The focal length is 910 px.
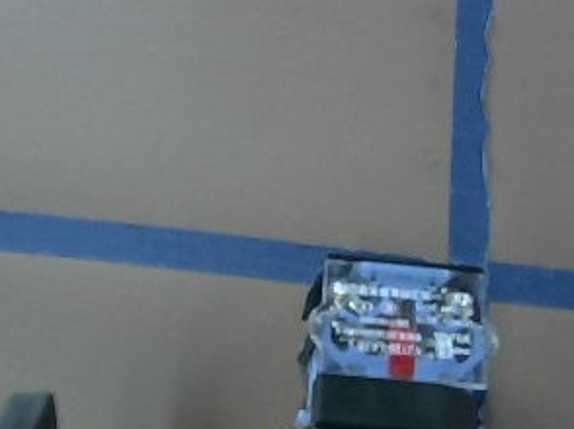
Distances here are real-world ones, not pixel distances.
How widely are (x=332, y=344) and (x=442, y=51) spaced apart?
9.3cm

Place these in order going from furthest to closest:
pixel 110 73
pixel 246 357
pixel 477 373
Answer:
pixel 110 73 > pixel 246 357 > pixel 477 373

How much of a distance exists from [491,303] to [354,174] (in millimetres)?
44

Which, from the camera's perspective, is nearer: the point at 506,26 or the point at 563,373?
the point at 563,373

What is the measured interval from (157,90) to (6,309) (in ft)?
0.209

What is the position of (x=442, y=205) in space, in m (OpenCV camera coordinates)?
(0.037, -0.002, 0.219)

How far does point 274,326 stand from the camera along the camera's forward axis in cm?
20.6

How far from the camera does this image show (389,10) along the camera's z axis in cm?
23.7

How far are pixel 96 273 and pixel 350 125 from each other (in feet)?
0.233

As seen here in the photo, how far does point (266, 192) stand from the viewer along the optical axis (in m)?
0.217

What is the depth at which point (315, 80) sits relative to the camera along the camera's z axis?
0.749 feet

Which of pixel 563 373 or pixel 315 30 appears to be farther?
pixel 315 30

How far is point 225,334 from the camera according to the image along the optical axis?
0.672 feet

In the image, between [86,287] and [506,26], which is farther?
[506,26]

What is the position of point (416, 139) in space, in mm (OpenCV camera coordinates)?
(32, -18, 225)

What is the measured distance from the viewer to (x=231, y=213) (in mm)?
215

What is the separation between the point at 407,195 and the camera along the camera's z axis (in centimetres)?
21.9

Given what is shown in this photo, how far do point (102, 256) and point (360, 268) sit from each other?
0.206 feet

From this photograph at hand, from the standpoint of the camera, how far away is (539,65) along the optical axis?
0.768 ft

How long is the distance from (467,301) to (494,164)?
0.177 feet

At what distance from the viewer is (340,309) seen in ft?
0.589

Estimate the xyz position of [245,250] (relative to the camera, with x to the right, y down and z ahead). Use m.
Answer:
(-0.010, 0.008, 0.212)

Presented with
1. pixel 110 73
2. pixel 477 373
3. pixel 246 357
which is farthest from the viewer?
pixel 110 73
